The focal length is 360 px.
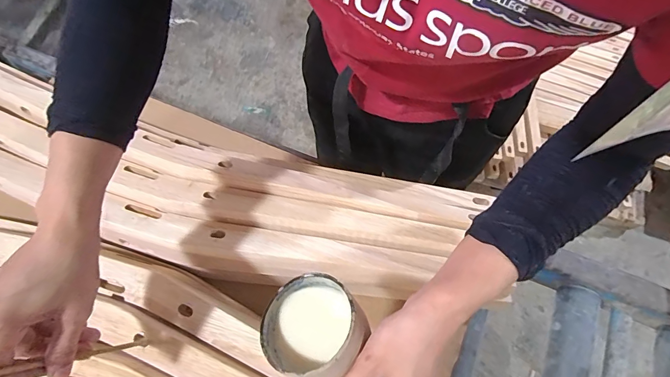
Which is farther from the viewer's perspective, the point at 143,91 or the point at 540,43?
the point at 143,91

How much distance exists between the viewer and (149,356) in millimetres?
384

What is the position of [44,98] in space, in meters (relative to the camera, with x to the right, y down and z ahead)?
(-0.473, -0.145, 0.582)

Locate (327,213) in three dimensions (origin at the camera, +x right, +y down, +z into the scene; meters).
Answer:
(-0.010, 0.033, 0.456)

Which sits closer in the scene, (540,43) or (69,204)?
(540,43)

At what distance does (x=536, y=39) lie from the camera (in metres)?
0.209

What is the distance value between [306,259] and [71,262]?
23.3 centimetres

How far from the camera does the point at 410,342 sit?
25.5 centimetres

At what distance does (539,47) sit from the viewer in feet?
0.703

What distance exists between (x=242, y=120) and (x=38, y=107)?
0.960 metres

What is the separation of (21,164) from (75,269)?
0.362m

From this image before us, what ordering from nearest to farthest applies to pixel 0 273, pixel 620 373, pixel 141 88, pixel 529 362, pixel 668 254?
pixel 0 273
pixel 141 88
pixel 620 373
pixel 529 362
pixel 668 254

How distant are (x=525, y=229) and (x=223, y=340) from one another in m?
0.323

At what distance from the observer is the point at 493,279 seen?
27.4cm

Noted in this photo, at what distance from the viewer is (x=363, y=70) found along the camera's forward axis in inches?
14.77

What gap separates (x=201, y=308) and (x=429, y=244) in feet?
0.927

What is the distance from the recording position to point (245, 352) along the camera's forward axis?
381 millimetres

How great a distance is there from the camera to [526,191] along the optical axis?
1.009 ft

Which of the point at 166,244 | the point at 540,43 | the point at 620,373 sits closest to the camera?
the point at 540,43

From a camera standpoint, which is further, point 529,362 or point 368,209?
point 529,362

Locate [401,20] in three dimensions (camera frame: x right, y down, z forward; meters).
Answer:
(0.044, -0.111, 0.244)

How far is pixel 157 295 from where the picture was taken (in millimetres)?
413

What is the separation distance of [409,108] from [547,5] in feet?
0.796
